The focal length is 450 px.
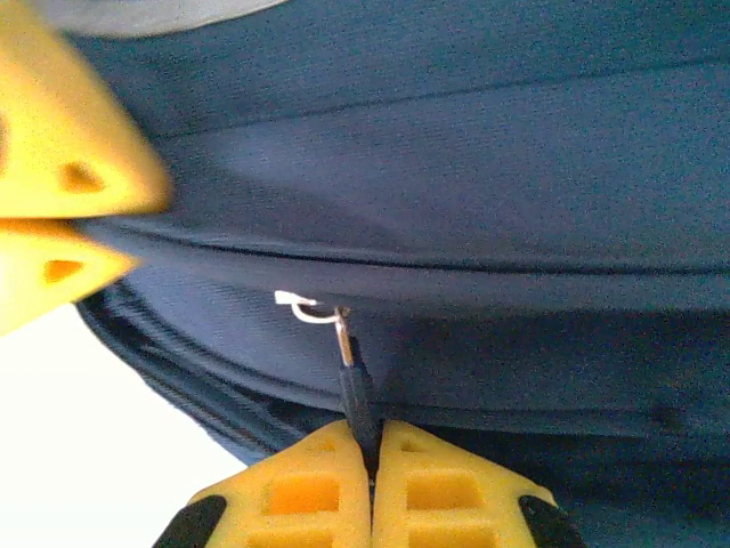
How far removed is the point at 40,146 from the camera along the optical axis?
0.189 feet

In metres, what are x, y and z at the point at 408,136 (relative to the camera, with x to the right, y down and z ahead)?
(0.007, -0.024, 0.075)

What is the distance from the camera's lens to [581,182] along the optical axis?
6.9 cm

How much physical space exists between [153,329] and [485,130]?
0.09 m

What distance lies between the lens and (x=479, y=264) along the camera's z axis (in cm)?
6.8

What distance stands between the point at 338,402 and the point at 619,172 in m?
0.07

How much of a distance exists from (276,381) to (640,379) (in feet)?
0.24

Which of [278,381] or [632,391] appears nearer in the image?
[632,391]

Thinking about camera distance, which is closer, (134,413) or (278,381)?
(278,381)

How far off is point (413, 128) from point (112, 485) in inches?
8.58

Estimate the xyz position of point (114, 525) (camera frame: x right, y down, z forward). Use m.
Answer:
(-0.118, 0.116, 0.208)

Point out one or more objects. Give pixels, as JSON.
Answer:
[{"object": "small white hook", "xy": [299, 306]}]

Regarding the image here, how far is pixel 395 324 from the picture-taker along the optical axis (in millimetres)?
87

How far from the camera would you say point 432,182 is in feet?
0.24

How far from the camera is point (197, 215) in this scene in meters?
0.08

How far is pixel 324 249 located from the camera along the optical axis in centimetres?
7.1

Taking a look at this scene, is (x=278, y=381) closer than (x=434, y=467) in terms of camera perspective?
No

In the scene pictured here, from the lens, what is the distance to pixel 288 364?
100 mm
